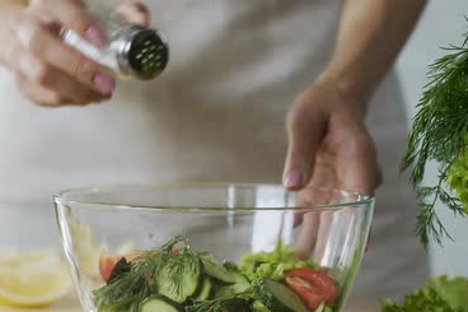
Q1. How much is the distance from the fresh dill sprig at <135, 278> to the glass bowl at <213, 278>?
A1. 5.5 cm

